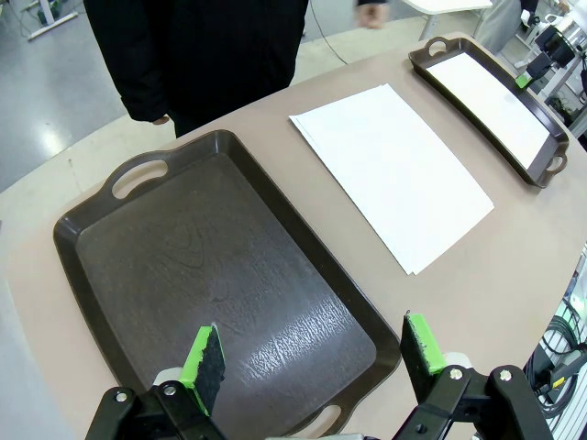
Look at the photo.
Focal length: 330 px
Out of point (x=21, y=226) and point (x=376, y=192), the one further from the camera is point (x=21, y=226).
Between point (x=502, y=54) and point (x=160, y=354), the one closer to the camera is point (x=160, y=354).
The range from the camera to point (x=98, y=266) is 37.0 centimeters.
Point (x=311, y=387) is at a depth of 34.8 centimeters.
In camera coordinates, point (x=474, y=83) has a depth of 63.1 centimeters.
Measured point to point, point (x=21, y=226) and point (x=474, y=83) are 183.8 centimeters apart.
